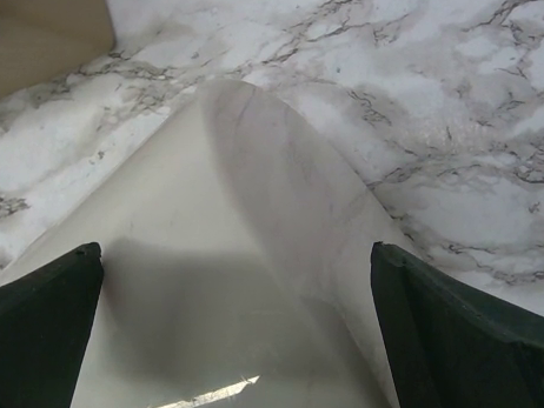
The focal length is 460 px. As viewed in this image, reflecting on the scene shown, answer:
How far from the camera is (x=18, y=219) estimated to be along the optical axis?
0.468 metres

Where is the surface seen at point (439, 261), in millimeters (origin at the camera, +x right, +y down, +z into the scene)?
(126, 43, 351)

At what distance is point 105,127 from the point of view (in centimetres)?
42.6

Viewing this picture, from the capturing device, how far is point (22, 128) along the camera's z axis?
45.5 cm

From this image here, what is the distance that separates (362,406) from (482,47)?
0.288 meters

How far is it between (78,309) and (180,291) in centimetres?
3.4

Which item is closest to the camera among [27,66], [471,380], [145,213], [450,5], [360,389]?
[471,380]

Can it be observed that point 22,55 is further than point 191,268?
Yes

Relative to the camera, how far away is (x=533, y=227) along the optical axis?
330mm

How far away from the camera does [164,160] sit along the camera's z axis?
163 millimetres

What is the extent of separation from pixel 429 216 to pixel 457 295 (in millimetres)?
264

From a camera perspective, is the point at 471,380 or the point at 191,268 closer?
the point at 471,380

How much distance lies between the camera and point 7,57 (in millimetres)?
347

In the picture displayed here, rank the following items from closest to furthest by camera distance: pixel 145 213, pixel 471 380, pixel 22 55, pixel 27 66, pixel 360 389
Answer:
pixel 471 380 < pixel 360 389 < pixel 145 213 < pixel 22 55 < pixel 27 66

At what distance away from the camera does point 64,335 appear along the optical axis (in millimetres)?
114

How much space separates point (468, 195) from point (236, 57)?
0.213 metres

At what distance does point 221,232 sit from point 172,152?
3.8 cm

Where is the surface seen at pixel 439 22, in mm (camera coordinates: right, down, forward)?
(122, -132, 335)

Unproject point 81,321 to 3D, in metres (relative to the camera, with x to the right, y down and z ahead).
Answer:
(-0.052, 0.032, 0.126)

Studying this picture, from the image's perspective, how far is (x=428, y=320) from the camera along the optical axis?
104mm

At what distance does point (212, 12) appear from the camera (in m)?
0.385

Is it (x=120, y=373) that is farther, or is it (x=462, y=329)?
(x=120, y=373)

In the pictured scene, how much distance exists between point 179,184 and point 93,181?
12.33 inches
